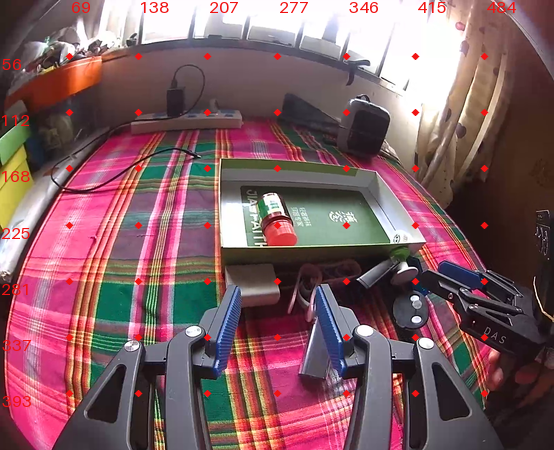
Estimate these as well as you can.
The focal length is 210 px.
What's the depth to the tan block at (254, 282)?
16.1cm
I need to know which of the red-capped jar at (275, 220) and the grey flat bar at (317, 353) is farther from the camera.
The red-capped jar
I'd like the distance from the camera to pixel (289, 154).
36.9cm
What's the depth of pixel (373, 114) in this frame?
37.8cm
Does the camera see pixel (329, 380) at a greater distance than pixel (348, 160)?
No
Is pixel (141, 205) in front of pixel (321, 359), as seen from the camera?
No
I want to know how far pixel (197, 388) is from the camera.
5.2cm
